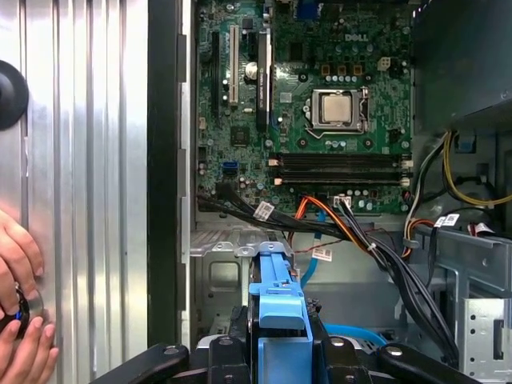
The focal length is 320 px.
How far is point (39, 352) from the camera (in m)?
0.361
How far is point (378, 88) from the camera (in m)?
0.360
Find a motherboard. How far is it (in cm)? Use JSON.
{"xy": [305, 82], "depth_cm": 35.9}
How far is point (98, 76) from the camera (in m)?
0.376
